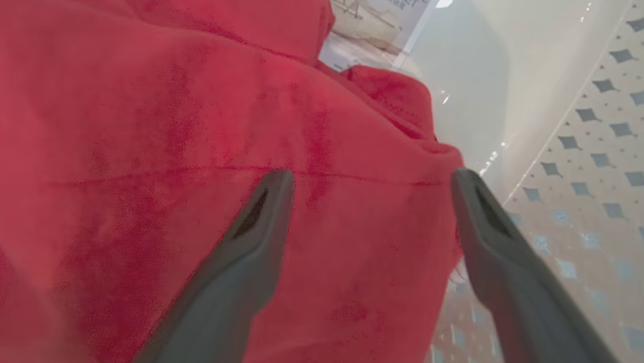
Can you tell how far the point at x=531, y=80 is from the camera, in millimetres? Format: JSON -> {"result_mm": 156}
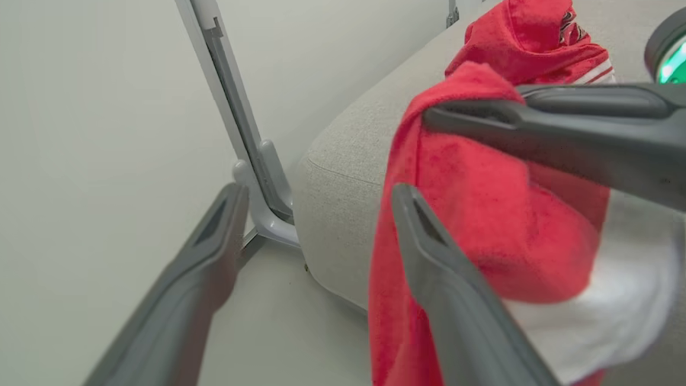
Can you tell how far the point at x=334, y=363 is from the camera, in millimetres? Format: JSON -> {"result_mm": 640}
